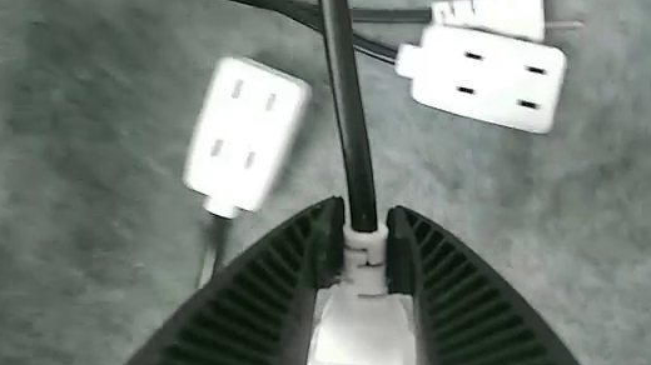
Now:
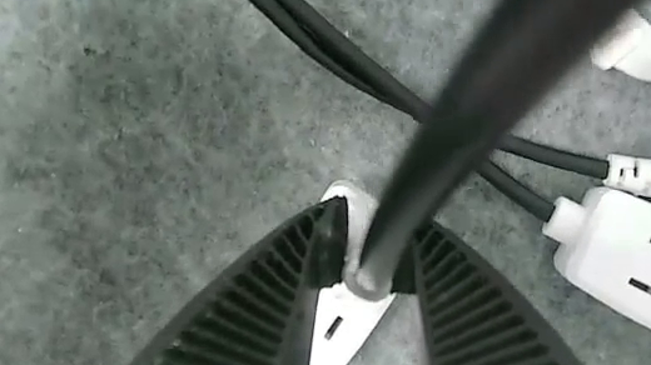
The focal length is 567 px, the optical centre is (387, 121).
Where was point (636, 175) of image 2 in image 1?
[454, 13]
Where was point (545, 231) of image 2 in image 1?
[397, 72]
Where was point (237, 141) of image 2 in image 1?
[160, 65]
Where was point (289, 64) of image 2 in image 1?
out of view
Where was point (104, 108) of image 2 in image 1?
[58, 63]
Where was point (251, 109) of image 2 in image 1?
[163, 38]
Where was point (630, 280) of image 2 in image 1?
[459, 89]
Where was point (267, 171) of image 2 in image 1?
[189, 81]
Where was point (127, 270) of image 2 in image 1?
[110, 174]
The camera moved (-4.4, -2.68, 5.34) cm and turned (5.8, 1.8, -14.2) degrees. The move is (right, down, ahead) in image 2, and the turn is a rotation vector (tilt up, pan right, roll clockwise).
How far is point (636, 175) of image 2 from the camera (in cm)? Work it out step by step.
Same point in image 1: (454, 13)
Lens distortion: small
Without the rotation = (454, 13) rotated by (-5.8, -1.8, 14.2) degrees = (452, 88)
Shift in x = 452 - 636 = -184 px
Pixels from centre = 452 - 387 = 65 px
Depth = (focal length * move right - pixels from centre * move ahead) / shift = (567 * (-4.4) - 65 * 5.34) / (-184) = (-2494.8 - 347.1) / (-184) = -2841.9 / (-184) = 15.4 cm
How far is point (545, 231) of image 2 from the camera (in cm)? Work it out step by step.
Same point in image 1: (397, 72)
Lens distortion: small
Without the rotation = (397, 72) rotated by (-5.8, -1.8, 14.2) degrees = (384, 131)
Shift in x = 384 - 545 = -161 px
Pixels from centre = 384 - 387 = -3 px
Depth = (focal length * move right - pixels from centre * move ahead) / shift = (567 * (-4.4) - (-3) * 5.34) / (-161) = (-2494.8 - (-16.02)) / (-161) = -2478.78 / (-161) = 15.4 cm
